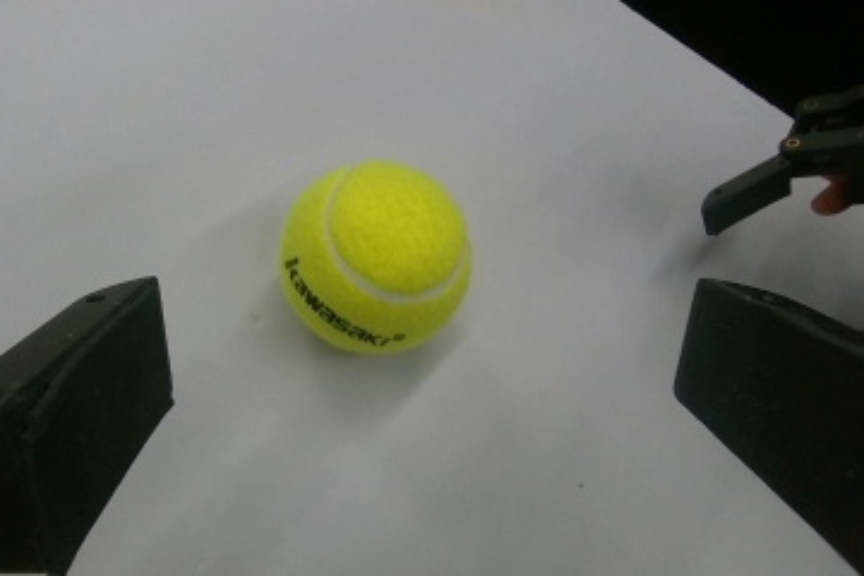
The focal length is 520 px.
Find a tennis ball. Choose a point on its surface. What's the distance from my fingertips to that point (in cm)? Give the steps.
Where the fingertips would meet: at (413, 297), depth ≈ 11.2 cm
Tennis ball: at (375, 258), depth ≈ 15.2 cm
Forward = object depth − fingertip depth = 15.2 − 11.2 = 4.0 cm
Right of the fingertips ≈ -0.8 cm
Down from the fingertips ≈ -1.1 cm
Straight-line distance = √(forward² + right² + down²) = √(4.0² + (-0.8)² + (-1.1)²) = 4.2 cm
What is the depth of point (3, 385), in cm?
6.0
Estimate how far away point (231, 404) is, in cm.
18.0
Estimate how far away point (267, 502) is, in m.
0.167
